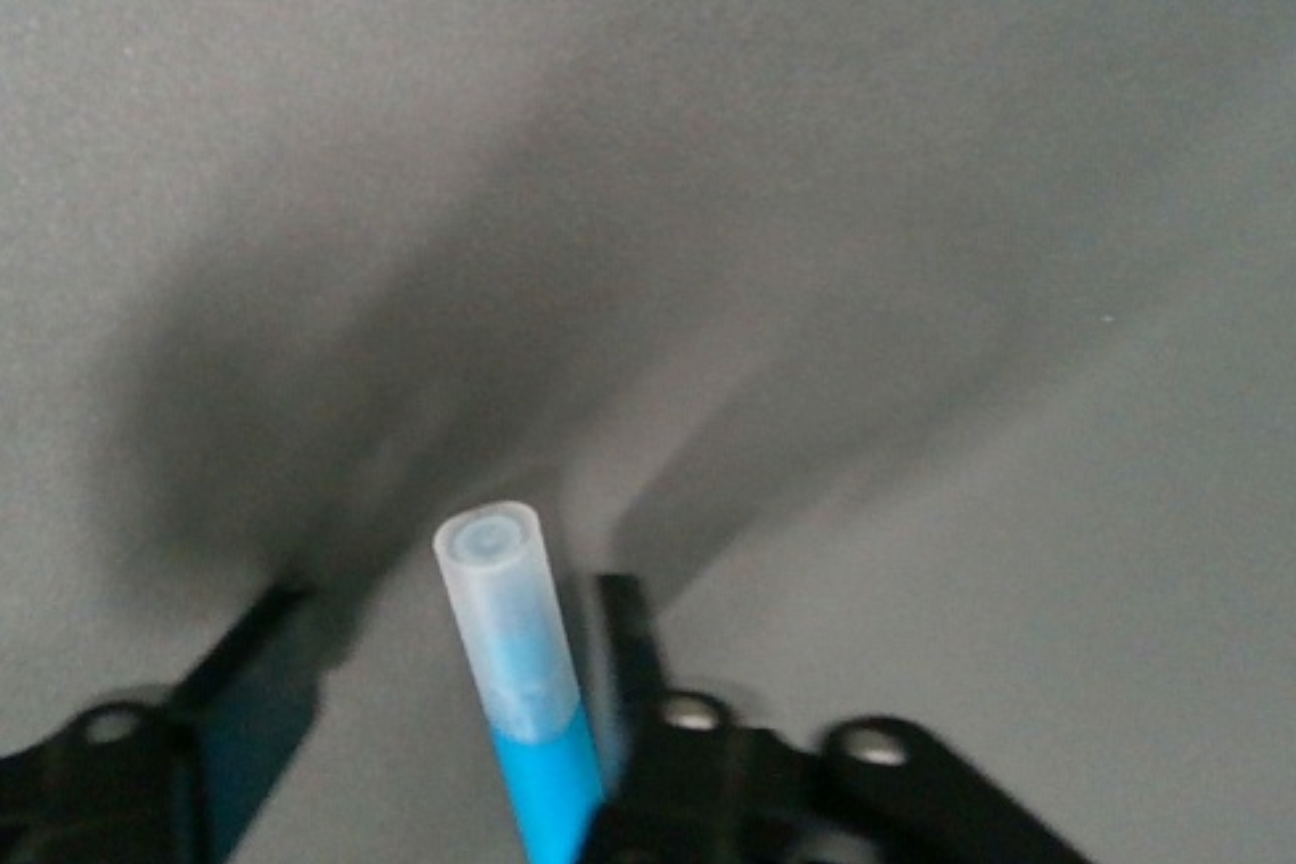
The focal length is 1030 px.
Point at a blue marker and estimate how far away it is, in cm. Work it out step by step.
Position in the image: (494, 557)
Endpoints: (487, 718), (579, 690)
Span in pixels = sqrt((579 - 487)**2 + (718 - 690)**2) = 96 px
Physical span ~ 1.4 cm
Depth = focal length * physical span / span in pixels = 1030 * 1.4 / 96 = 15.0 cm
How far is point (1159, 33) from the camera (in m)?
0.142
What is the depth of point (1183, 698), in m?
0.197
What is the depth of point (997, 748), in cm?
19.1
